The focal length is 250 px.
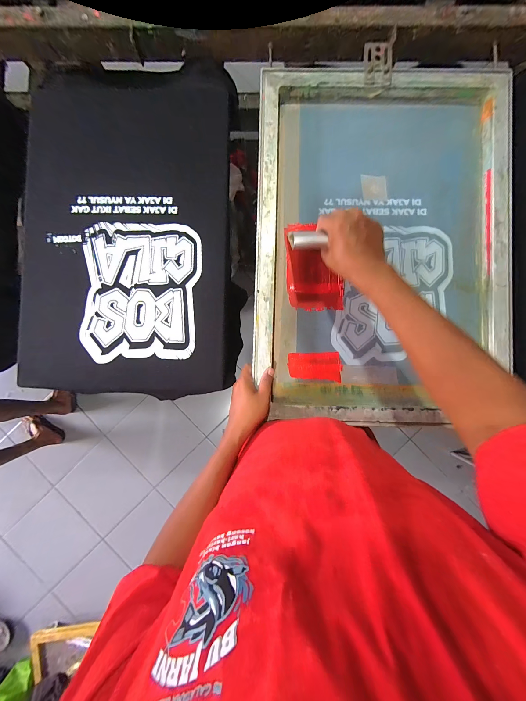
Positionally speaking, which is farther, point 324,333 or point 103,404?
point 103,404

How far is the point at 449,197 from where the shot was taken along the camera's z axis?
0.479 metres

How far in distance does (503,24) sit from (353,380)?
0.710 m

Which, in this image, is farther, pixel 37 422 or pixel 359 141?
pixel 37 422

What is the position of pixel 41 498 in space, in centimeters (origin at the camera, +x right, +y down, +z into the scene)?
(-121.4, 81.3, 134.5)

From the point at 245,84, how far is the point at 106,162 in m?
0.336

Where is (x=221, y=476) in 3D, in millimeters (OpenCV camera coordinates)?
(-64, 195, 379)

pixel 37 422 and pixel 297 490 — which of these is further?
pixel 37 422

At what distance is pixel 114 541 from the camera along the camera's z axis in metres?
1.337

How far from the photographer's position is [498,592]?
15.6cm

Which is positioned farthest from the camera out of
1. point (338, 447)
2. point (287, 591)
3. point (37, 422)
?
point (37, 422)

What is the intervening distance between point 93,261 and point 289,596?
0.584 m

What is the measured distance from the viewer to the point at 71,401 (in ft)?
4.358

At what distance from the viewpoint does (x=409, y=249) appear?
0.476m

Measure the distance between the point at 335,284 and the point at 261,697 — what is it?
1.596 feet

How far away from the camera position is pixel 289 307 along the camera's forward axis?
0.475m

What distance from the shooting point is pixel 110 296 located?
480 mm

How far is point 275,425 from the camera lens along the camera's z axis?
0.409 metres

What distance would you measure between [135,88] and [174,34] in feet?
0.437

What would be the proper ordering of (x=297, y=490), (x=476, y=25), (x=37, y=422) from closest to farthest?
1. (x=297, y=490)
2. (x=476, y=25)
3. (x=37, y=422)

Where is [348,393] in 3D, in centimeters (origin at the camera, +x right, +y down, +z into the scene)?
(16.2, 8.1, 46.8)

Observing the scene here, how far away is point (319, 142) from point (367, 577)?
0.646 metres

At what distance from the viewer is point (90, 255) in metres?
0.483
